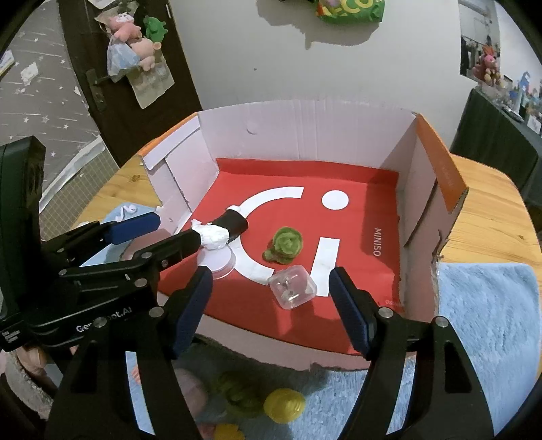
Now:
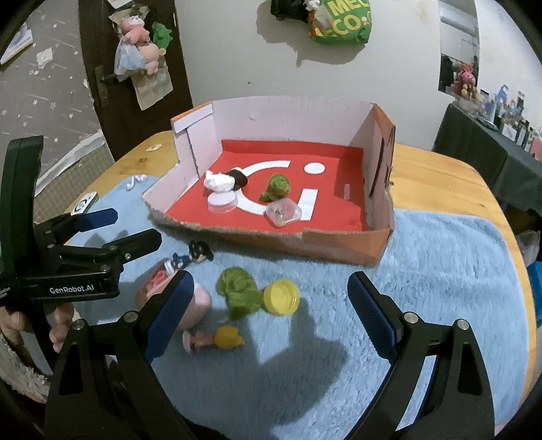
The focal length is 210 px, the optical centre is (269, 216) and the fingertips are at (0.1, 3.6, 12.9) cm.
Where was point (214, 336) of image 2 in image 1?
[215, 431]
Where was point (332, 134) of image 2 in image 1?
[359, 152]
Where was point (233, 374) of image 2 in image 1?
out of view
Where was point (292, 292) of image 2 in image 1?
[297, 403]
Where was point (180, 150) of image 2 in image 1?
[160, 187]
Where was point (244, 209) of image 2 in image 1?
[243, 273]
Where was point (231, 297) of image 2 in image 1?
[228, 405]
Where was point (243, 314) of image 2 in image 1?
[242, 416]
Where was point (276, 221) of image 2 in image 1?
[282, 302]
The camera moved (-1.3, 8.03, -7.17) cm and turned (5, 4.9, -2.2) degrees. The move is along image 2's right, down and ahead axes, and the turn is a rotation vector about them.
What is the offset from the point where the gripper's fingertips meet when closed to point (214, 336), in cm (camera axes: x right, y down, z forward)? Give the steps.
In image 1: (215, 431)
Lens distortion: too large to triangulate
Depth by eye ≈ 14.5 cm
Right of the camera ≈ -4.4 cm
Down from the camera ≈ 9.8 cm
Offset = (right, down, depth) - fingertips = (-4.4, 9.8, 14.5) - (0.1, 3.6, 12.9) = (-4.5, 6.2, 1.6) cm
Between the fingers? no
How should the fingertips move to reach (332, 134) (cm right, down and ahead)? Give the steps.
In image 1: (359, 152)
Lens distortion: too large to triangulate
Depth by eye ≈ 30.8 cm
Right of the camera ≈ 10.2 cm
Down from the camera ≈ -13.1 cm
Offset = (right, down, depth) - fingertips = (10.2, -13.1, 30.8) - (0.1, 3.6, 12.9) = (10.1, -16.7, 17.9) cm
Between the fingers? no
